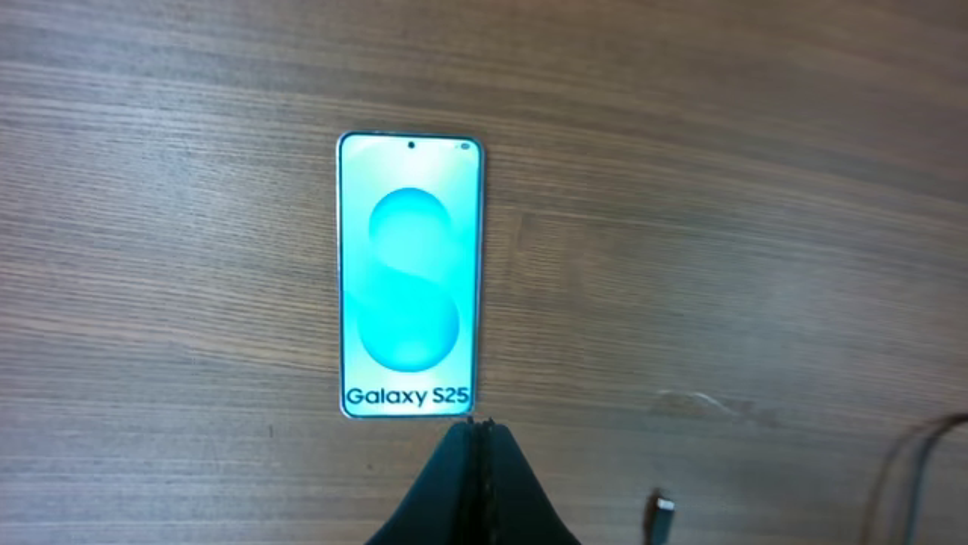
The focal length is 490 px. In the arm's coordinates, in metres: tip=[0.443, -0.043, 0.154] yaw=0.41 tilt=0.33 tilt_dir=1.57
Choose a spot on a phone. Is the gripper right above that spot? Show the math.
Phone: pixel (409, 273)
Going straight down, the gripper lands at: (441, 292)
Error right in the picture ≈ -0.016 m
Error up in the picture ≈ 0.010 m
Picture right, in the arm's axes = (cos(yaw), sin(yaw)) = (cos(0.41), sin(0.41)) = (0.917, 0.399)
Picture up, in the arm's axes = (-sin(yaw), cos(yaw)) = (-0.399, 0.917)
Move = error right × picture right + error up × picture up = -0.016 × (0.917, 0.399) + 0.010 × (-0.399, 0.917) = (-0.019, 0.003) m
Target = tip + move = (0.443, -0.043) + (-0.019, 0.003) = (0.424, -0.040) m
Distance to move = √((-0.019)² + 0.003²) = 0.019 m
Lined up (within 0.02 m)? 0.019 < 0.02, so yes
